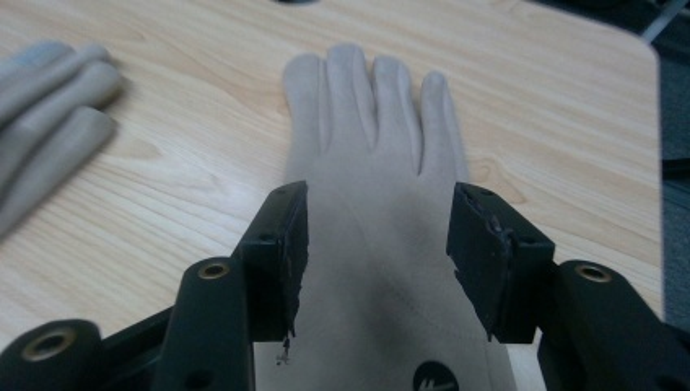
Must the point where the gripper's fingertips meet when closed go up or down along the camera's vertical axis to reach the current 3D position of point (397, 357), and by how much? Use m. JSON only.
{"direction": "down", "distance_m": 0.039}

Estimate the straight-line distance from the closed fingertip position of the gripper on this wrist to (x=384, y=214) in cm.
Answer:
1.7

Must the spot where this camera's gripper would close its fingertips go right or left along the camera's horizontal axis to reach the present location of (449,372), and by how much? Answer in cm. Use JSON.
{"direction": "right", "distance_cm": 2.1}

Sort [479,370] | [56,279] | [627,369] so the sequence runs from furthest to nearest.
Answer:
[56,279] > [479,370] > [627,369]

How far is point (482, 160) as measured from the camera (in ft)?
0.59

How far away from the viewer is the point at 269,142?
0.17 metres

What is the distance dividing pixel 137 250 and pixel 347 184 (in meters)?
0.09

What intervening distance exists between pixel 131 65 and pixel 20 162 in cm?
8.0

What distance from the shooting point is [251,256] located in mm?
67

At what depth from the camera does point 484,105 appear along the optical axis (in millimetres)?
202

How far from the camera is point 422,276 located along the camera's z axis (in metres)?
0.11

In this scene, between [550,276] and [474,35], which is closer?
[550,276]

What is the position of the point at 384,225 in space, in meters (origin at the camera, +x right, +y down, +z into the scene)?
(0.014, 0.011, 0.125)

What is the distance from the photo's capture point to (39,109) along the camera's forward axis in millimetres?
155

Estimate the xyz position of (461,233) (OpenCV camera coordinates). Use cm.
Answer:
(2.8, 0.9, 8.6)

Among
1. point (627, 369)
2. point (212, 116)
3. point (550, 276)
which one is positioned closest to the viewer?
point (627, 369)

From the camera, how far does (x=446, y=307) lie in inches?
4.32

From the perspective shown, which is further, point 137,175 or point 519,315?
point 137,175

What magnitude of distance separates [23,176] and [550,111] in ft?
0.86

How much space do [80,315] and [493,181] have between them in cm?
18.1

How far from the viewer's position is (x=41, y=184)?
14.8cm

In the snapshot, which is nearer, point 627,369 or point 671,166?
point 627,369

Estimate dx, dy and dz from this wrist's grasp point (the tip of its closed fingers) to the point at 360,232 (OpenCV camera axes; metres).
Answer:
(-0.003, 0.006, 0.011)

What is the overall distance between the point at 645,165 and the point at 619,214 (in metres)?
0.04

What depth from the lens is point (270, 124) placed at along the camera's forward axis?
0.18 meters

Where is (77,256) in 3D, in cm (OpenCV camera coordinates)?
(-10.4, 2.4, 13.7)

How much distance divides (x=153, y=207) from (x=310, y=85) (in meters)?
0.10
